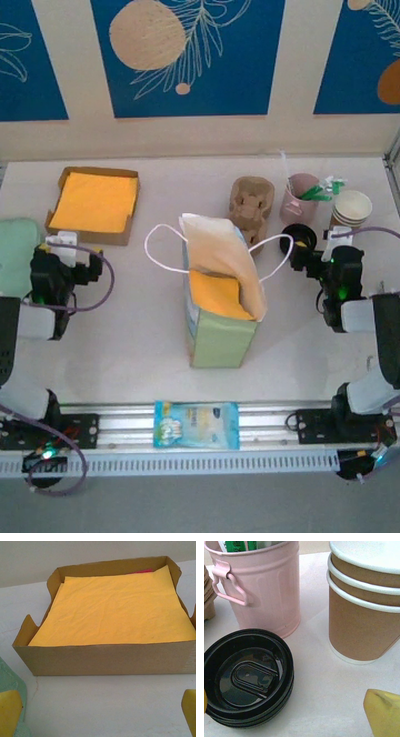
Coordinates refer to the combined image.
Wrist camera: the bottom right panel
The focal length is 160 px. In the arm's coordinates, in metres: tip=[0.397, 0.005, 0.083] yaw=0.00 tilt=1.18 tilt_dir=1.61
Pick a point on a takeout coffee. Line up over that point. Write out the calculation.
Takeout coffee: pixel (365, 631)
Going straight down, the gripper lands at: (291, 725)
Error right in the image ≈ 0.065 m
Error up in the image ≈ 0.055 m
Image right, in the arm's axes = (cos(yaw), sin(yaw)) = (cos(0.00), sin(0.00)) = (1.000, 0.000)
Image up, in the arm's axes = (-sin(yaw), cos(yaw)) = (0.000, 1.000)
Move = error right × image right + error up × image up = 0.065 × (1.000, 0.000) + 0.055 × (0.000, 1.000) = (0.065, 0.055) m
New position = tip + move = (0.397, 0.005) + (0.065, 0.055) = (0.462, 0.060) m
Distance to move = √(0.065² + 0.055²) = 0.085 m
Lined up before moving (within 0.02 m)? 0.085 ≥ 0.02, so no
